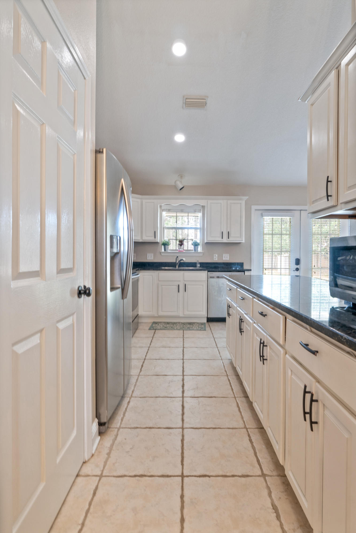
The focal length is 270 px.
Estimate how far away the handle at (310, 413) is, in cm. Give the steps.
Edges: (312, 392), (312, 431)
True size ≈ 13.5 cm
Size in pixels = 431 - 392 = 39 px
Depth = focal length × true size / size in pixels = 270 × 13.5 / 39 = 93.5 cm
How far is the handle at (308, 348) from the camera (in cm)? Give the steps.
Edges: (299, 341), (317, 353)
True size ≈ 7.9 cm
Size in pixels = √((317 - 299)² + (353 - 341)²) = 22 px
Depth = focal length × true size / size in pixels = 270 × 7.9 / 22 = 97.0 cm
